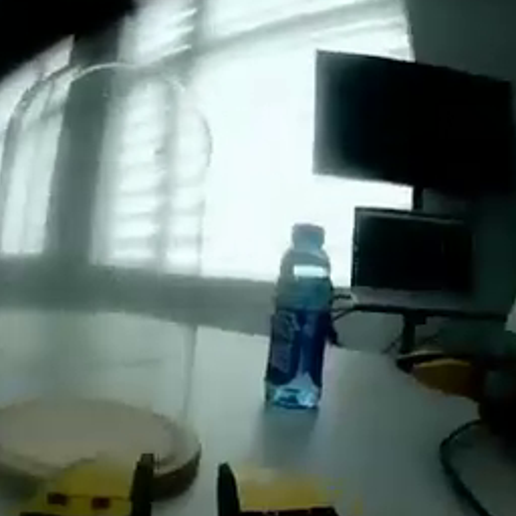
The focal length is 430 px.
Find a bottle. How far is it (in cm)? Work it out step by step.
Position in the image: (303, 293)
Endpoints: (272, 312), (328, 319)
Apparent size = sqrt((328 - 272)^2 + (319 - 312)^2) = 56 px
Actual size ≈ 6.6 cm
Depth = focal length * actual size / apparent size = 430 * 6.6 / 56 = 50.7 cm
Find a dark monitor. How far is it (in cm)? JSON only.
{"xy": [402, 121], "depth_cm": 105.4}
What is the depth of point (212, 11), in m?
2.058
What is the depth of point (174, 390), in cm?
28.5
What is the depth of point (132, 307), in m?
0.268
